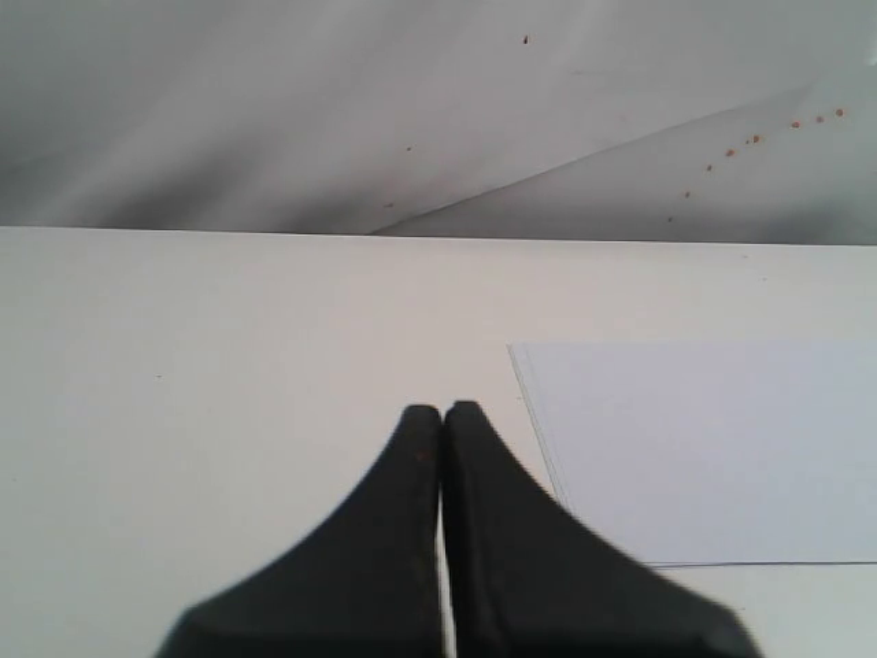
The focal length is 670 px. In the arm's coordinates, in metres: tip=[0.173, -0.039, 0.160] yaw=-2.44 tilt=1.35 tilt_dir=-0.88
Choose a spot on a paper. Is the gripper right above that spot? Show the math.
Paper: pixel (711, 446)
Where the gripper would land: below the image
Gap right in the image ~ 0.194 m
Gap up in the image ~ 0.237 m
Image right, in the arm's axes = (cos(yaw), sin(yaw)) = (cos(-2.44), sin(-2.44)) = (-0.764, -0.645)
Image up, in the arm's axes = (-sin(yaw), cos(yaw)) = (0.645, -0.764)
Move = gap right * image right + gap up * image up = 0.194 * (-0.764, -0.645) + 0.237 * (0.645, -0.764) = (0.005, -0.306) m
Target = tip + move = (0.173, -0.039) + (0.005, -0.306) = (0.178, -0.345) m
Length of the move = sqrt(0.005**2 + (-0.306)**2) = 0.306 m
Lined up (within 0.02 m)? 0.306 >= 0.02, so no
